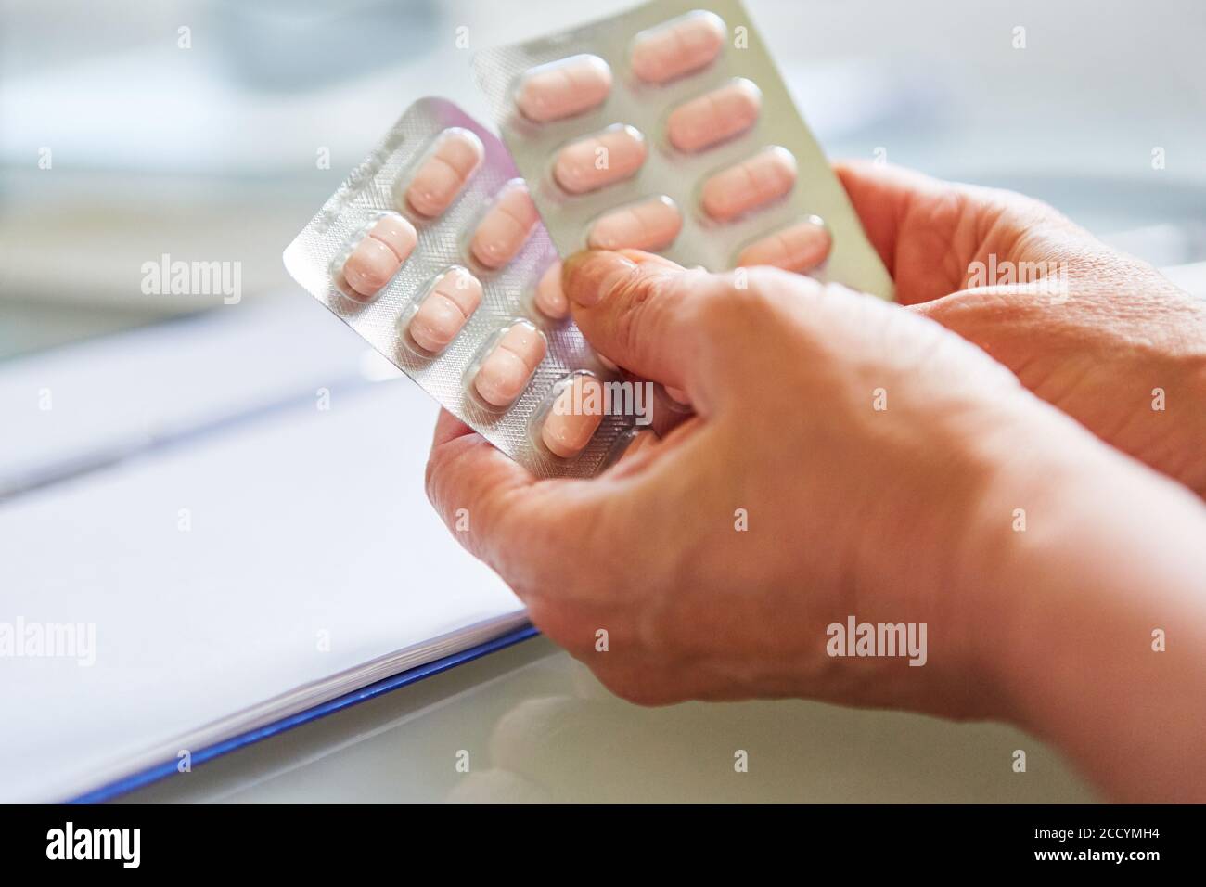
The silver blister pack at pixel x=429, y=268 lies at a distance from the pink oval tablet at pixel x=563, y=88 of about 0.040 meters.
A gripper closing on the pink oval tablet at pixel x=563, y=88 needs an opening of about 0.010 meters.
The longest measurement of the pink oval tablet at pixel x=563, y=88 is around 0.018 meters.
